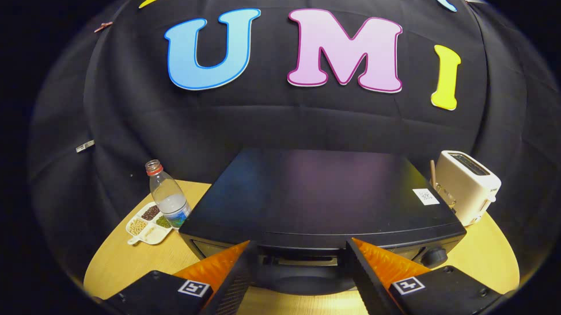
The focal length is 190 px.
**Question:** Work out how far the red cap is from the camera's viewpoint. Report lengths in inches.
**Answer:** 11.1

**Question:** From this vantage point, how far off is pixel <209, 245>, in inches?
**Answer:** 6.3

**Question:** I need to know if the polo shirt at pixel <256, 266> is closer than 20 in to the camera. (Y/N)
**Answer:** Not in this picture.

**Question:** From where this photo was taken, how far away is pixel <156, 136>, in inches?
**Answer:** 23.5

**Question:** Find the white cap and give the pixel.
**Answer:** No white cap in this image.

**Question:** dist the black toaster oven at pixel <321, 192> to pixel <215, 40>, in inches?
**Answer:** 22.8

